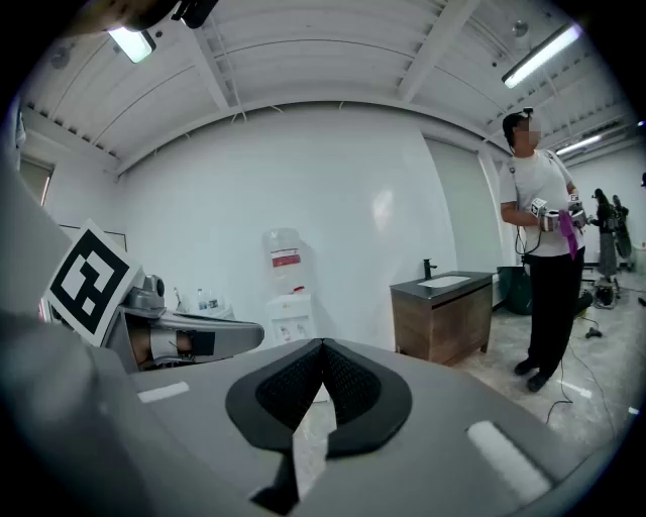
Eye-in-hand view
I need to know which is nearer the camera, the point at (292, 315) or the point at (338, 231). the point at (292, 315)
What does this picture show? It shows a fisheye view past a gripper's dark jaws into a white room where a person stands near a small sink cabinet and a water cooler.
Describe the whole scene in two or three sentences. A wide fisheye view shows a white-walled room with a beamed ceiling and bright strip lights, with a gripper's dark jaws in the foreground. A person in a white T-shirt and dark trousers stands on the right holding some equipment and a purple item, near a wooden cabinet with a sink. A water cooler stands against the wall, and a black-and-white square marker is on the left.
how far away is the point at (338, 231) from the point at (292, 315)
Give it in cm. about 68.7 centimeters
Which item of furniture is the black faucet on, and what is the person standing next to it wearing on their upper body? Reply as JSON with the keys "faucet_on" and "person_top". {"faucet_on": "wooden sink cabinet", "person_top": "white T-shirt"}
